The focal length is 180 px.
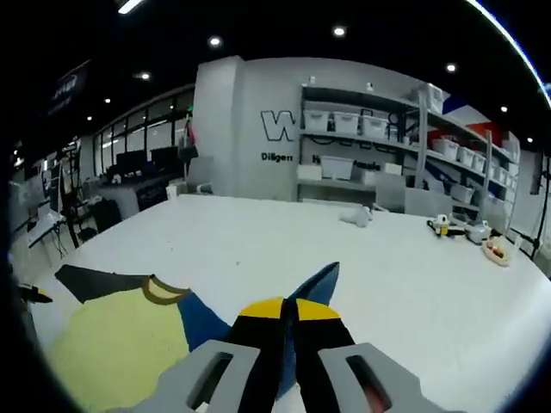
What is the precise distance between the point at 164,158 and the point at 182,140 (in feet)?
2.88

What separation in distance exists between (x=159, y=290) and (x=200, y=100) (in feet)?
9.25

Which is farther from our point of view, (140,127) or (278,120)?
(140,127)

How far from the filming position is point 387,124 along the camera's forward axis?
212.1cm

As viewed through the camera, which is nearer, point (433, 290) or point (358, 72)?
point (433, 290)

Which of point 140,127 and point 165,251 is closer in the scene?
point 165,251

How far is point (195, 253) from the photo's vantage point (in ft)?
1.56

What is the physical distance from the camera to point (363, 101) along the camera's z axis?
185.7cm

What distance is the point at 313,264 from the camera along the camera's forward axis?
1.527 ft

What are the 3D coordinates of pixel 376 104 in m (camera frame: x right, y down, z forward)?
(1.188, -1.450, 1.846)

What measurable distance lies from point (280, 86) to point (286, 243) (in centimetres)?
253.5

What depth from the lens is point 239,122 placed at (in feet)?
7.94

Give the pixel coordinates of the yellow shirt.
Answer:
[120, 340]

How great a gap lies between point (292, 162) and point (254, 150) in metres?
0.59

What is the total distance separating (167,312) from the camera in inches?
10.25

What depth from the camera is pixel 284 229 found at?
0.66 metres

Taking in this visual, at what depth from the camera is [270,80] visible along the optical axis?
7.040 feet

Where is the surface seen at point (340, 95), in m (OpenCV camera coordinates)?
(0.651, -1.433, 1.758)
